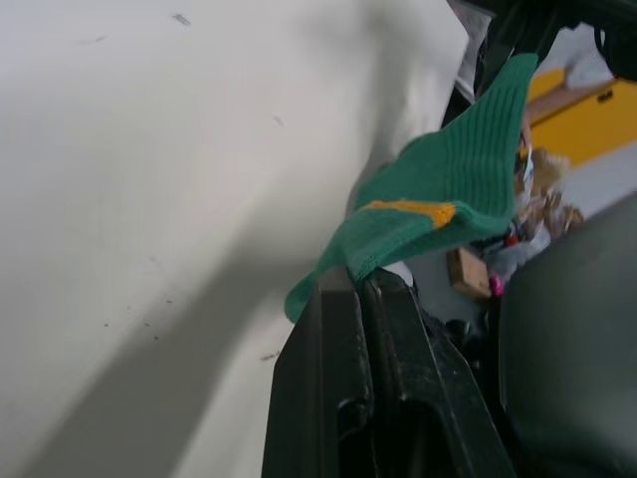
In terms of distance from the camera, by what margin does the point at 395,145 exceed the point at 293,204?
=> approx. 99mm
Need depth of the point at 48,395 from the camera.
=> approx. 95mm
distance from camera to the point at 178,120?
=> approx. 151mm
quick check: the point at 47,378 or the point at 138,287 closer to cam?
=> the point at 47,378
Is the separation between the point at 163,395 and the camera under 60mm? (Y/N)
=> N
